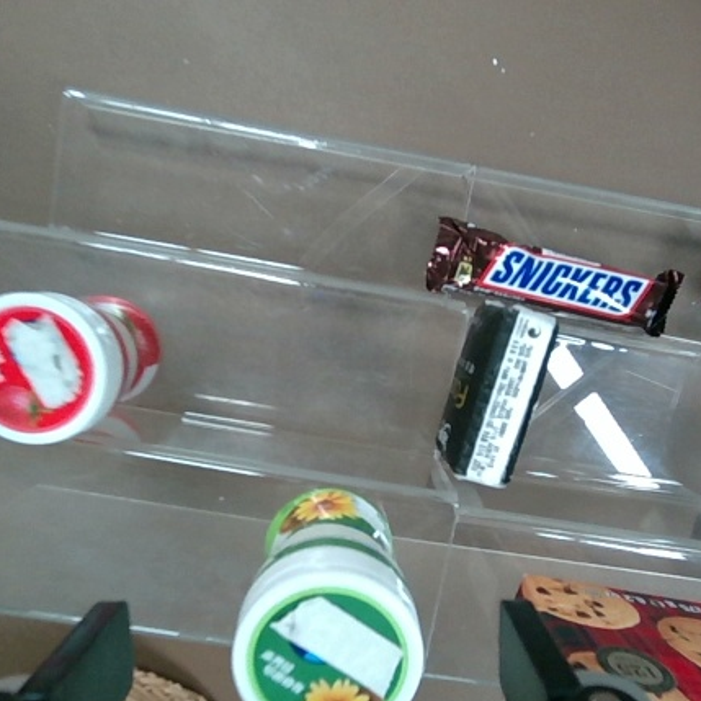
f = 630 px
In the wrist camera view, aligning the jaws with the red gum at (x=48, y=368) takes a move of 100 mm left and 53 mm up.
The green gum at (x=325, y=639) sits 26 mm from the gripper's fingertips.
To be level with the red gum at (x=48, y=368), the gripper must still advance 73 mm.
